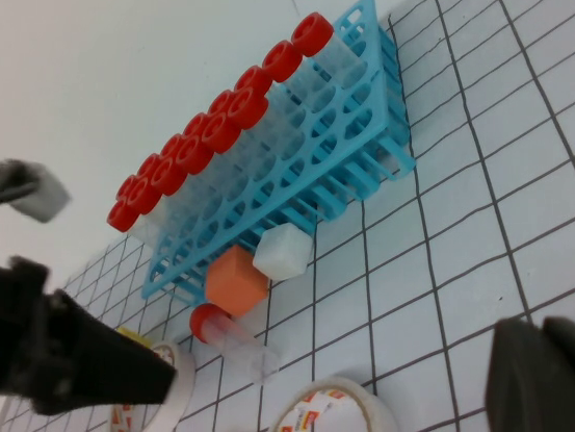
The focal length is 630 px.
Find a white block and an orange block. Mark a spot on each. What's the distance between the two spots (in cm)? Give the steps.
White block: pixel (287, 254), depth ≈ 42.8 cm
Orange block: pixel (236, 281), depth ≈ 44.1 cm
Difference in the image plane ≈ 4.1 cm
Depth difference = 44.1 - 42.8 = 1.3 cm
Distance = √(difference in the image plane² + depth difference²) = √(4.1² + 1.3²) = 4.3 cm
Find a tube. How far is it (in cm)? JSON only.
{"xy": [233, 341], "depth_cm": 41.9}
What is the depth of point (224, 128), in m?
0.448
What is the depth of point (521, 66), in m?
0.399
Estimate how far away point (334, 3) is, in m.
0.581
